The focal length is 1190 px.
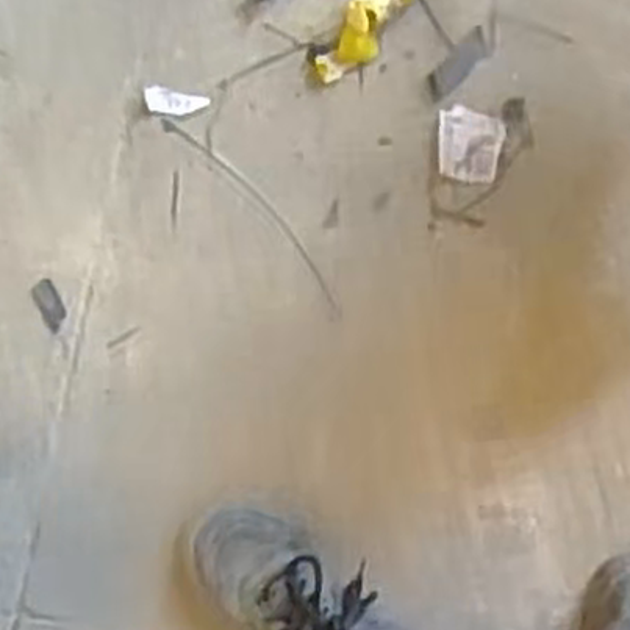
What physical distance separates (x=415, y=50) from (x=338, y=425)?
13.78 inches

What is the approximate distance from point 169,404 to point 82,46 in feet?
1.06

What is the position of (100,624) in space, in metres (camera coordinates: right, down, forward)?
(-0.190, 0.276, 1.121)

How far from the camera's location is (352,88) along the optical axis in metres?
1.05

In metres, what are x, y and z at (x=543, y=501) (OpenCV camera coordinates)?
(0.214, 0.174, 1.121)

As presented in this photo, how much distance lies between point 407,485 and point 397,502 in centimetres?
1.8

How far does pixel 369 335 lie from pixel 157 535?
0.26m

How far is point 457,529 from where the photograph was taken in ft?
3.69

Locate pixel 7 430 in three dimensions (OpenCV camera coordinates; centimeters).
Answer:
(-26.4, 9.8, 107.1)

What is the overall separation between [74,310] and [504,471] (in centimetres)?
41.7

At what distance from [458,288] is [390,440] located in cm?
15.6

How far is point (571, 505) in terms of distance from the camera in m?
1.12

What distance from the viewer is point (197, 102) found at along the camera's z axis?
3.420 ft

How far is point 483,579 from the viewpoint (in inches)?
44.42

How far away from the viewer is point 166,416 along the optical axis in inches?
43.23

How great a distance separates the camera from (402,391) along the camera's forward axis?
1109mm

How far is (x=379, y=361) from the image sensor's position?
110.3 centimetres

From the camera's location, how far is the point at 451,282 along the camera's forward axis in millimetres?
1087
